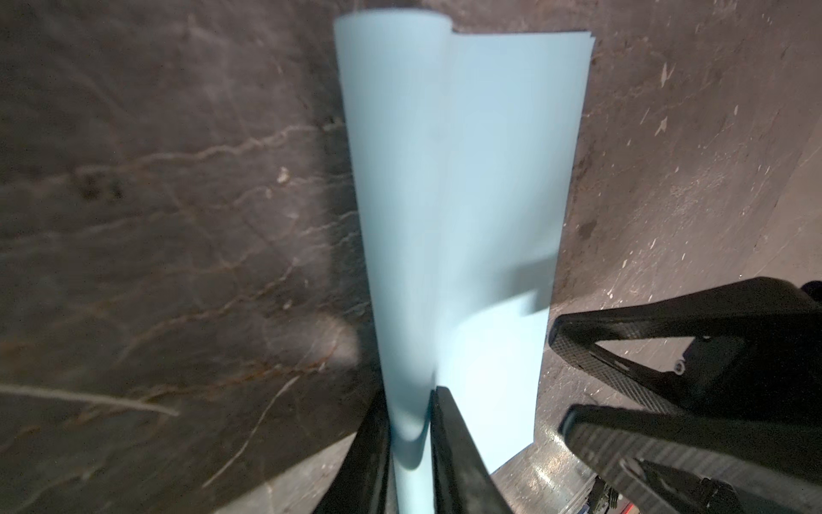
Q: how far forward must the claw go to be level with the paper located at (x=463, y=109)
Give it in cm. Answer in a sentence.
A: The paper is 2.0 cm ahead.
Q: What is the two-direction offset between the gripper axis and the paper, in cm? Answer in a sentence.
A: Move 1.5 cm right and 8.3 cm up to align with the paper.
